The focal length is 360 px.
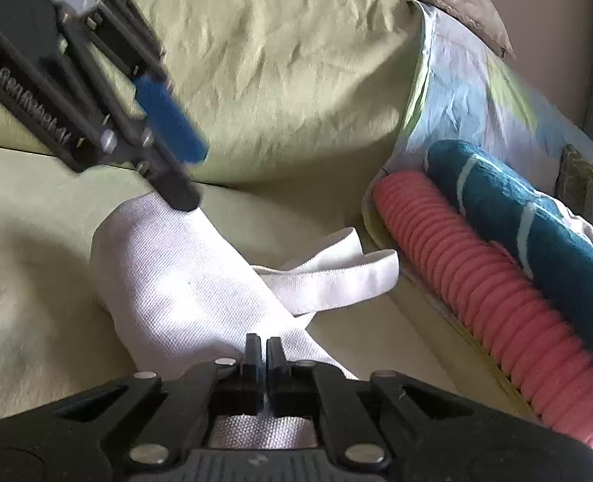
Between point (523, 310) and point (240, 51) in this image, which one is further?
point (240, 51)

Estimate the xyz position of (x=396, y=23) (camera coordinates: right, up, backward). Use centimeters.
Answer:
(17.7, 36.6, -53.2)

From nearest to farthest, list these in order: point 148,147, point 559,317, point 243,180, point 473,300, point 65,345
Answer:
point 148,147 < point 65,345 < point 559,317 < point 473,300 < point 243,180

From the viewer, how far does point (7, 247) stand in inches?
8.23

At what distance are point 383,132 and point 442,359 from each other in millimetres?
396

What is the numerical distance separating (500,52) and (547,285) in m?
0.604

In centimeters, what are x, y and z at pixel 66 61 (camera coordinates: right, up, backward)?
(-6.7, 5.6, -8.6)

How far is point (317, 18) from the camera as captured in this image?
50.8 centimetres

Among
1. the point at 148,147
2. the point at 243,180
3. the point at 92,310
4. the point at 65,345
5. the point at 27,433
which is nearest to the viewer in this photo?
the point at 27,433

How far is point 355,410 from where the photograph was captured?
2.68 inches

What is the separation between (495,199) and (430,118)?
23.8 cm

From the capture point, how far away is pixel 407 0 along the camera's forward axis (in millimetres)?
551

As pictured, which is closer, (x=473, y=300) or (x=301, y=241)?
(x=473, y=300)

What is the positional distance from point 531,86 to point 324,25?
56.5 cm

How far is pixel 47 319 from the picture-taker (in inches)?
6.59

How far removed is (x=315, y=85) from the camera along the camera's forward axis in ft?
1.762

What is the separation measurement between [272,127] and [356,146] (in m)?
0.139

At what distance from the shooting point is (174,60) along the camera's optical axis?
1.551 ft

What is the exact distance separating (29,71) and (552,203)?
56.8cm

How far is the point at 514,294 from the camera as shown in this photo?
1.058 feet

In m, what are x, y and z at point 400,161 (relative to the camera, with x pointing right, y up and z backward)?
(0.178, 0.136, -0.602)

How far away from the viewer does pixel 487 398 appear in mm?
265

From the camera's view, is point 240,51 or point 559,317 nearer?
point 559,317
